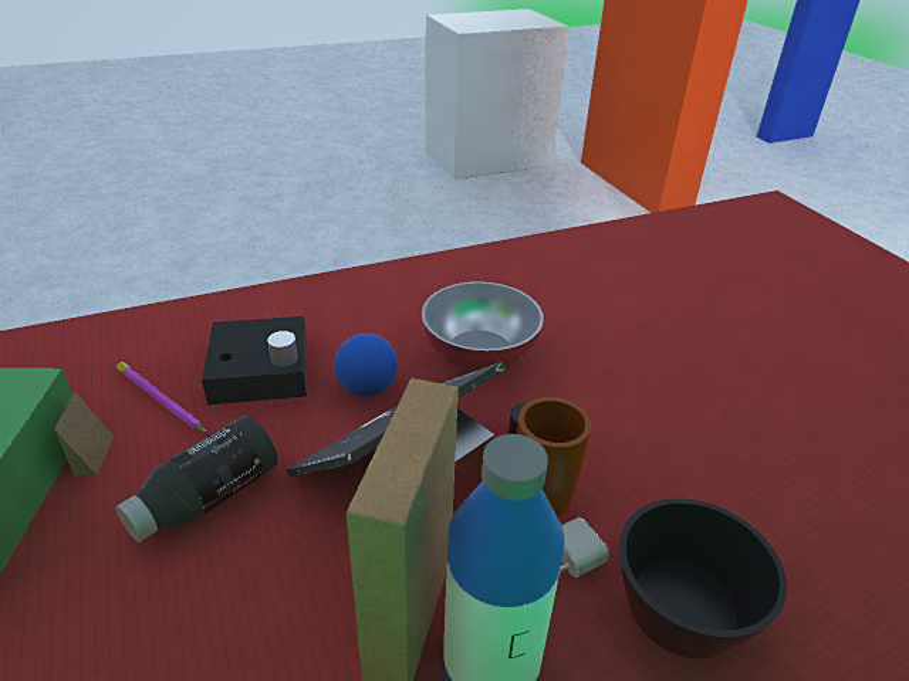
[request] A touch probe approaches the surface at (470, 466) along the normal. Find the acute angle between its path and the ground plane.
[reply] 0°
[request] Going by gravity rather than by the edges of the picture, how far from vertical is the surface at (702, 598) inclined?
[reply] 90°
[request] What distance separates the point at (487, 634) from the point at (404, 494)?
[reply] 9 centimeters
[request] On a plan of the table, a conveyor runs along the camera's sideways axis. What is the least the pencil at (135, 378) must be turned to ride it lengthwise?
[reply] 39°
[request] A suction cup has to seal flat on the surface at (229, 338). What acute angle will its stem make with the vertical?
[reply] 0°
